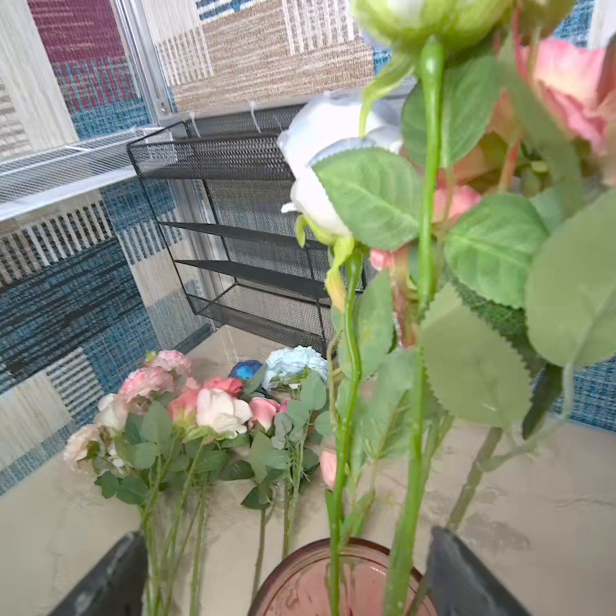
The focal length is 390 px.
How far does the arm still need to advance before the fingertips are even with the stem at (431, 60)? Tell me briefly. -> The approach-axis offset between the TCP and the stem at (431, 60) is 96 mm.
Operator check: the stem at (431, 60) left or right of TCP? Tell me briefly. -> The side of the gripper that the stem at (431, 60) is on is the right.
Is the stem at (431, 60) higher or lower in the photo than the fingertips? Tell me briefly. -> The stem at (431, 60) is higher in the photo.
